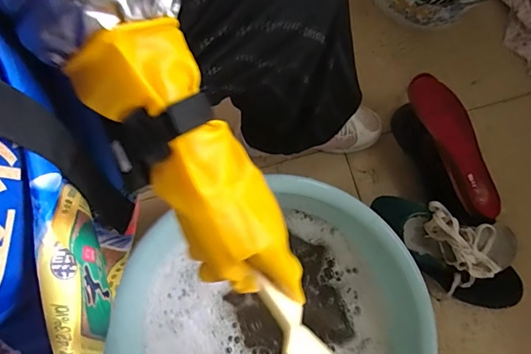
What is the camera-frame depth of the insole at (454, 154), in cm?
70.3
